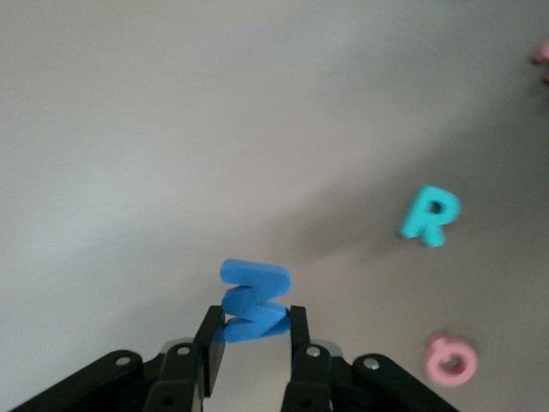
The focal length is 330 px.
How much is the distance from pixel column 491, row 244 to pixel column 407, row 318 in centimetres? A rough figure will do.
about 7 cm
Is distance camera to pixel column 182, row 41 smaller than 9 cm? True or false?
false
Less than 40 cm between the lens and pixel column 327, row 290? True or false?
true
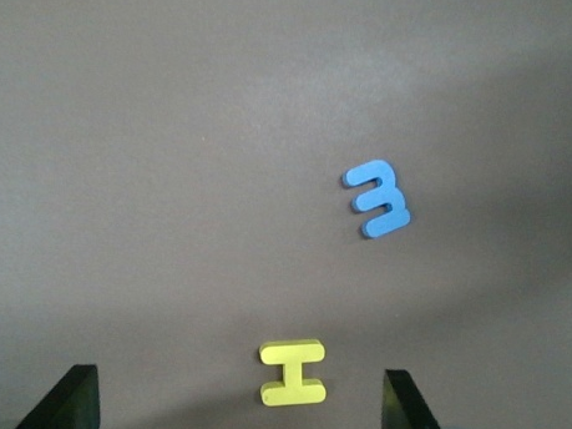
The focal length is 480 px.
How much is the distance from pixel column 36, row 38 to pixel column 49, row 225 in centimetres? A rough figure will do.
about 9 cm
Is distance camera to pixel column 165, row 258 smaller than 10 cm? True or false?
false
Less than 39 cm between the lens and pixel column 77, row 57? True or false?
true
